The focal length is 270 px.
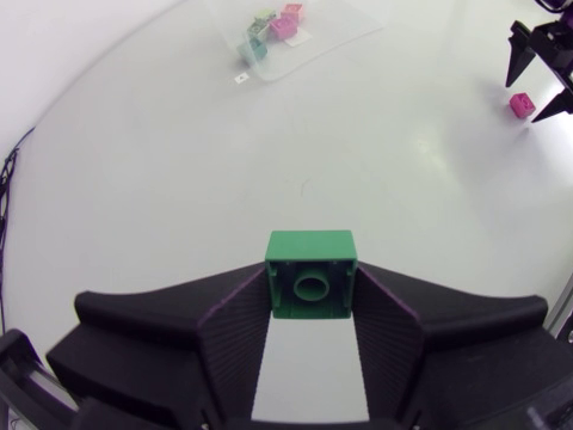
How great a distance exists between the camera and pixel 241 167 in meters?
0.300

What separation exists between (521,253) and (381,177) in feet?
0.639

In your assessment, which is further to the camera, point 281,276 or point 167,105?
point 167,105

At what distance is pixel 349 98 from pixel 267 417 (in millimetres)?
376

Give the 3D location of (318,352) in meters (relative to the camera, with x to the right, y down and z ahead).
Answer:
(0.028, 0.133, 0.235)

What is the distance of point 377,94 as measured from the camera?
30.2 centimetres

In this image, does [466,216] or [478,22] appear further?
[478,22]

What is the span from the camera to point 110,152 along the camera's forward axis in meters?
0.345

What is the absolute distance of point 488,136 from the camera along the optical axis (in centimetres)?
26.5

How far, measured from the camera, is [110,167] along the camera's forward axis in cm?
33.6

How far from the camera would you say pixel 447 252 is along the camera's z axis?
9.44 inches

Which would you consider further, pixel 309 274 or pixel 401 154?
pixel 401 154

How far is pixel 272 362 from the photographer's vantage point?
23.8cm

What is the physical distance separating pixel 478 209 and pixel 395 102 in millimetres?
165

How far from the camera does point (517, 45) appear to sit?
20.8 cm

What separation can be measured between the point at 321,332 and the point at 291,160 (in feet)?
0.597

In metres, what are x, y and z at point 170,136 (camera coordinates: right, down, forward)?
(-0.159, -0.102, 0.331)

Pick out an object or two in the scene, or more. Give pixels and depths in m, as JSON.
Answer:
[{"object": "green duplo brick", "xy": [312, 277], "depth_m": 0.100}]
